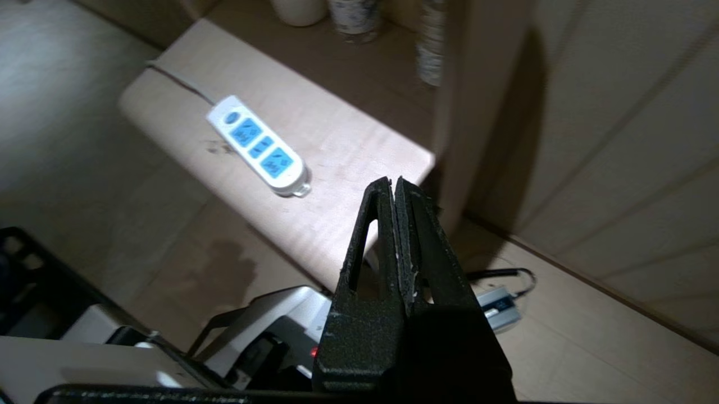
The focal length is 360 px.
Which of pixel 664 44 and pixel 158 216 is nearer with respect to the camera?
pixel 664 44

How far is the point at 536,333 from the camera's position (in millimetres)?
1029

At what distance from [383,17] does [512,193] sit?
1.625 feet

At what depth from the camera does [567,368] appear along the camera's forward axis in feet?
3.217

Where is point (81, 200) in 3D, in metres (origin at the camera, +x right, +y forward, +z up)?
(-1.209, 1.541, 0.019)

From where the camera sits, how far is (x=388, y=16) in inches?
20.51

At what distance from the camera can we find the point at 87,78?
1.778 meters

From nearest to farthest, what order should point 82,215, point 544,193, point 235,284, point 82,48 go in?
point 544,193
point 235,284
point 82,215
point 82,48

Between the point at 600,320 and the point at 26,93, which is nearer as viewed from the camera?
the point at 600,320

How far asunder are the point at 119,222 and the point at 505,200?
1474mm

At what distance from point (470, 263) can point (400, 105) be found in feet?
2.574

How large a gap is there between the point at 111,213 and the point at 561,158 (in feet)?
5.403

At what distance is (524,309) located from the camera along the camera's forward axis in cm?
105.9

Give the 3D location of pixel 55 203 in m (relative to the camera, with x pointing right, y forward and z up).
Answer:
(-1.325, 1.544, 0.005)

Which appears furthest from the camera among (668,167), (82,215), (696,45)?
(82,215)

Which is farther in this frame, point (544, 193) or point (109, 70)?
point (109, 70)

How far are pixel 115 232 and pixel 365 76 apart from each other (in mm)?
1400

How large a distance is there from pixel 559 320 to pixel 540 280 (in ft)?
0.399

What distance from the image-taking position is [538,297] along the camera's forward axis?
1062 mm

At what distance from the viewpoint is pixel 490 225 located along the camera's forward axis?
1099 millimetres

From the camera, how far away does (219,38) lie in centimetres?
61.4

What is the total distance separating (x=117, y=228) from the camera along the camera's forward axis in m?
1.461

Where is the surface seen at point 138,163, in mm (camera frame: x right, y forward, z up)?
(-964, 1552, 178)
